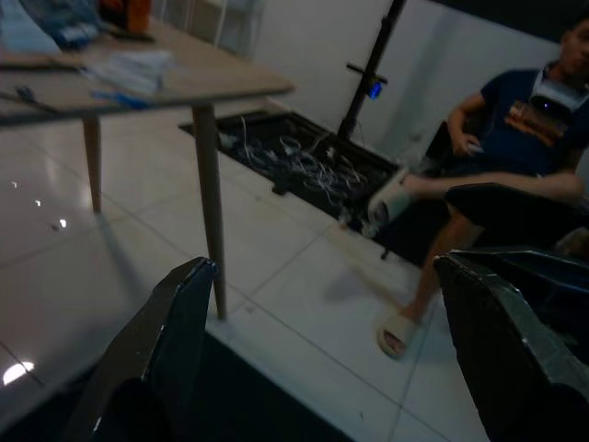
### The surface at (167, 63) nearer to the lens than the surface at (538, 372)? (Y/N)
N

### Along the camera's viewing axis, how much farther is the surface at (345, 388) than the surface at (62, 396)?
around 21.4 cm

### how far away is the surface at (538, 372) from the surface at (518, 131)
around 151.6 cm

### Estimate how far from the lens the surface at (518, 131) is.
around 134.7 cm

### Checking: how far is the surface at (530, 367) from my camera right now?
around 6.9 cm

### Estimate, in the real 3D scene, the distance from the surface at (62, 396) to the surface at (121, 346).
around 94.2 cm

